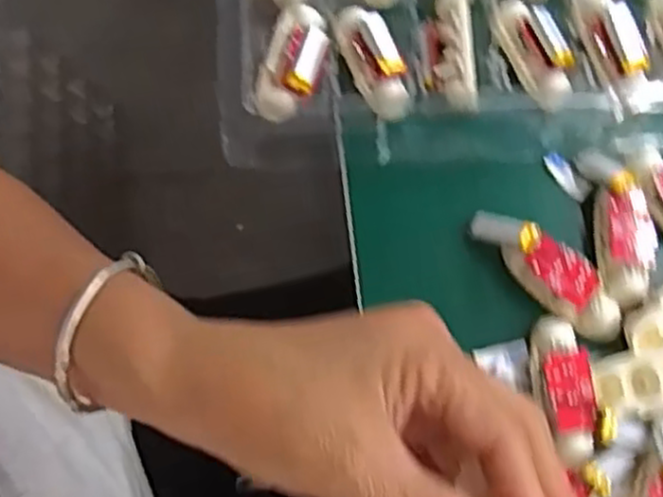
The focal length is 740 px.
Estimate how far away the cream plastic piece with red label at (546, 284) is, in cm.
36.3
